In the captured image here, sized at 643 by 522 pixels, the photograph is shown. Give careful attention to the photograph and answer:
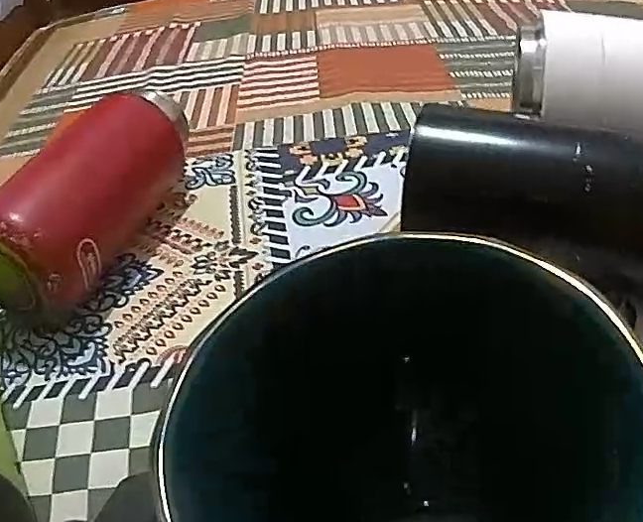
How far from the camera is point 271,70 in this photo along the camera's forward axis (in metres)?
0.871

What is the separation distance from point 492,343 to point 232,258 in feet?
0.590

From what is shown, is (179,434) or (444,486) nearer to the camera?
(179,434)

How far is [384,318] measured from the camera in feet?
0.359

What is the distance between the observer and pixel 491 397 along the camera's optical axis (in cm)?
11.2

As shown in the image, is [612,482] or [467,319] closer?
[612,482]

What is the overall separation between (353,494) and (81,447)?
124 mm

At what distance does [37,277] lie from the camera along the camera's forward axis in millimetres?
220

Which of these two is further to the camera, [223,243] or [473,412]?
[223,243]

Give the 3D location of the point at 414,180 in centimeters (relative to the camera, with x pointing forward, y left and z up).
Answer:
(20.8, -3.2, 2.8)

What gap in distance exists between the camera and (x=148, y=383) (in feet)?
0.727

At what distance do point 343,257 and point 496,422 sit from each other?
0.148ft

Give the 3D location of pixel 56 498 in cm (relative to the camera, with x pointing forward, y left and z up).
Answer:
(18.5, 9.4, -8.0)

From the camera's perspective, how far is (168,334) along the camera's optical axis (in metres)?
0.241

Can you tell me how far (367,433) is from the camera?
0.119 m

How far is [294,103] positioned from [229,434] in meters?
0.721

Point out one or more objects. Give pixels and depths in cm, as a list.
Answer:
- dark teal cup [413, 461]: 12.4 cm

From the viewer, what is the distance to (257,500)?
0.321ft
